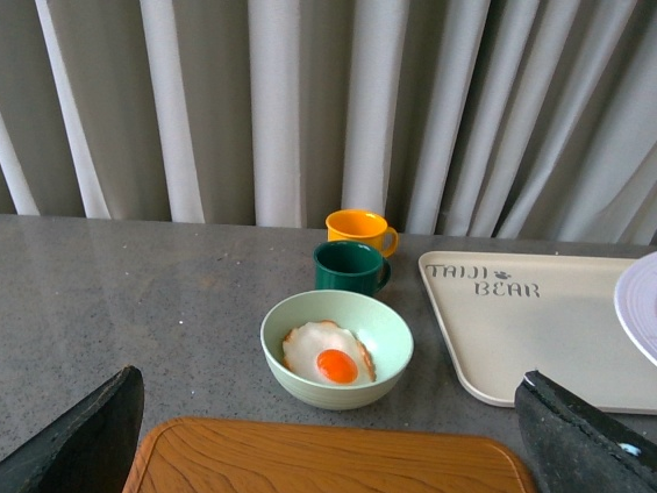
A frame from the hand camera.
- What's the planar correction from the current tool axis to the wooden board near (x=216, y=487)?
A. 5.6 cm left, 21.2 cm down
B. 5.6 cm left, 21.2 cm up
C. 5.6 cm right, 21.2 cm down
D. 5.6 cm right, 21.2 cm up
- A
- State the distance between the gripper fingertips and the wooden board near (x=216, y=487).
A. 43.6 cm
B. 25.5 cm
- B
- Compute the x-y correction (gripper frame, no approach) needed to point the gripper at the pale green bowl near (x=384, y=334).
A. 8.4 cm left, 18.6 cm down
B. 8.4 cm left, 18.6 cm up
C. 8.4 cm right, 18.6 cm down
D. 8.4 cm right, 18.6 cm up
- C
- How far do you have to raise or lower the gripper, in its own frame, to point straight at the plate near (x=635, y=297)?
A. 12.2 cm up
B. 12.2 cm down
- B
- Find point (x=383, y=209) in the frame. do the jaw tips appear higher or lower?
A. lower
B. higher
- A
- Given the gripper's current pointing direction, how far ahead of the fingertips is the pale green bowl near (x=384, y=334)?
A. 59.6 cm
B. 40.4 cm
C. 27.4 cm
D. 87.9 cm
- C
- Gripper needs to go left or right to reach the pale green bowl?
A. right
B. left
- A
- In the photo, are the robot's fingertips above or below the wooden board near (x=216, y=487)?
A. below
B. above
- B
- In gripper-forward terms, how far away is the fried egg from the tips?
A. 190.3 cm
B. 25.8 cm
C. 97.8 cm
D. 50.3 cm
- B
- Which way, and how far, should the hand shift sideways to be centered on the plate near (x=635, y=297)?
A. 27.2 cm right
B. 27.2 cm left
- A
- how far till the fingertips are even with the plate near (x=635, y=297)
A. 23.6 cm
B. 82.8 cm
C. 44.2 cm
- A
